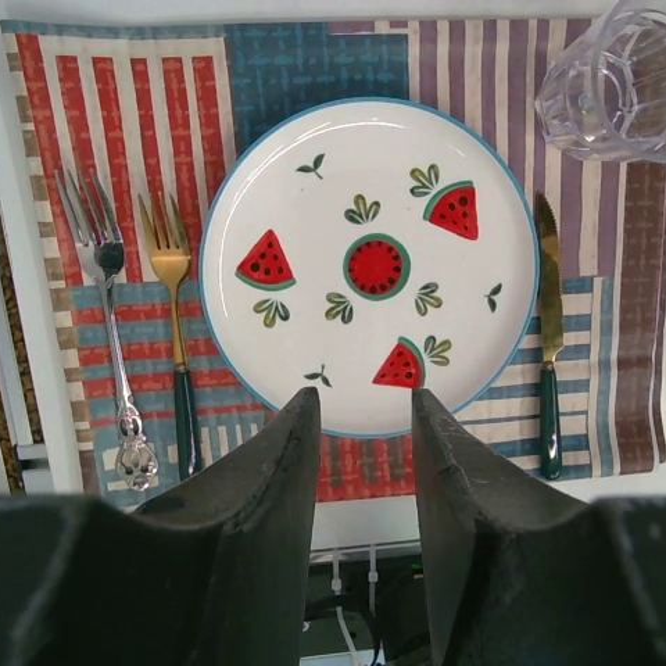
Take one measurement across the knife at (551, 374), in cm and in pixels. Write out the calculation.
Physical size ≈ 19.2 cm
Edges: (547, 200), (554, 479)
Apparent size = sqrt((554 - 547)^2 + (479 - 200)^2) = 279 px
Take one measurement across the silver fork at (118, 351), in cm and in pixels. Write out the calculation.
Physical size ≈ 19.8 cm
Edges: (82, 176), (147, 487)
Apparent size = sqrt((147 - 82)^2 + (487 - 176)^2) = 318 px
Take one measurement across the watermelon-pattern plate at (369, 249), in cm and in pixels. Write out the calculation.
Physical size ≈ 20.5 cm
Edges: (215, 198), (523, 333)
Apparent size = sqrt((523 - 215)^2 + (333 - 198)^2) = 336 px
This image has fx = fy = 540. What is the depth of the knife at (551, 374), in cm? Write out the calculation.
Distance = focal length * physical size / apparent size = 540 * 19.2 / 279 = 37.2 cm
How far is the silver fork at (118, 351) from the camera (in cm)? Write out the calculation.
Distance = focal length * physical size / apparent size = 540 * 19.8 / 318 = 33.6 cm
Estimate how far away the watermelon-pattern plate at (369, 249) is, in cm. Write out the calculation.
Distance = focal length * physical size / apparent size = 540 * 20.5 / 336 = 32.9 cm
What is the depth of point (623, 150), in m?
0.276
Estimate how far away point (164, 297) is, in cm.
33.6
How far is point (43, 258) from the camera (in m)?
0.315
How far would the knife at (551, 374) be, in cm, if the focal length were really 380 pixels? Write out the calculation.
Distance = focal length * physical size / apparent size = 380 * 19.2 / 279 = 26.2 cm
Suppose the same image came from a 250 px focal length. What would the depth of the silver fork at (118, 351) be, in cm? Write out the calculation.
Distance = focal length * physical size / apparent size = 250 * 19.8 / 318 = 15.6 cm
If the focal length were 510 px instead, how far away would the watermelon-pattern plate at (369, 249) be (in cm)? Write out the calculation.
Distance = focal length * physical size / apparent size = 510 * 20.5 / 336 = 31.1 cm
